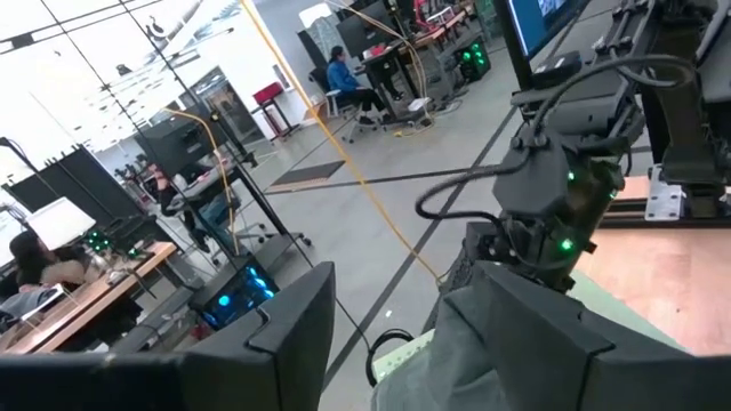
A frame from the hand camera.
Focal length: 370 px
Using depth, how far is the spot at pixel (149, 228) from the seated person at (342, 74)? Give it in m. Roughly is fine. 3.37 metres
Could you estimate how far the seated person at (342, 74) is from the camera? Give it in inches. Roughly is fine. 201 inches
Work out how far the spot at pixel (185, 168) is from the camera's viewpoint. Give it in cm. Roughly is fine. 287 centimetres
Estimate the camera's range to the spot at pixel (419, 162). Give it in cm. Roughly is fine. 385 centimetres
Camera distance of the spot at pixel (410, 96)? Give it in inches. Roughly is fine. 204 inches
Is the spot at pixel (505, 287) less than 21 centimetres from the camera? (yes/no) Yes
